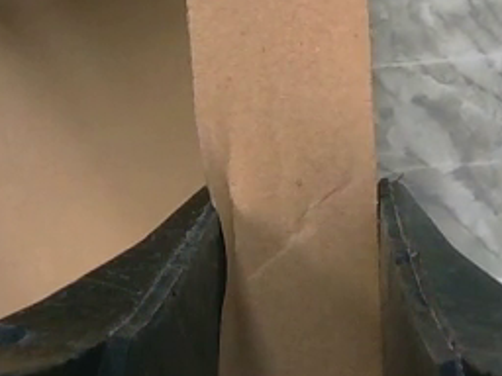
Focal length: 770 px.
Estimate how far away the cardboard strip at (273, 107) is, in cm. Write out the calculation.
Physical size ≈ 2.8 cm
Edges: (197, 112), (369, 102)
Apparent size = √((369 − 197)² + (112 − 102)²) = 172 px
Depth = focal length × physical size / apparent size = 770 × 2.8 / 172 = 12.5 cm
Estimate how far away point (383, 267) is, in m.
0.11
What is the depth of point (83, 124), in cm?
26.1
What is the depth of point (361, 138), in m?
0.13
